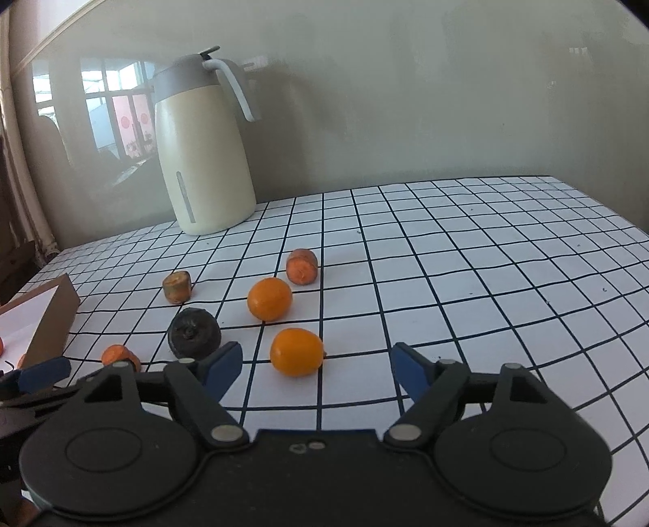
which is deeper the small orange @ x=297, y=352 or pixel x=576, y=225 For the small orange @ x=297, y=352 versus pixel x=576, y=225, the deeper object is pixel x=576, y=225.
which is deeper pixel x=389, y=43 or the brownish carrot chunk @ x=177, y=287 For pixel x=389, y=43 versus the brownish carrot chunk @ x=177, y=287, the deeper object is pixel x=389, y=43.
which is deeper pixel x=275, y=340 or pixel x=401, y=233 For pixel x=275, y=340 versus pixel x=401, y=233, the deeper object is pixel x=401, y=233.
which is deeper pixel x=196, y=417 or pixel x=499, y=212 For pixel x=196, y=417 versus pixel x=499, y=212, the deeper object is pixel x=499, y=212.
Taking 24 centimeters as the threshold, is pixel x=94, y=156 beyond it from the camera? Yes.
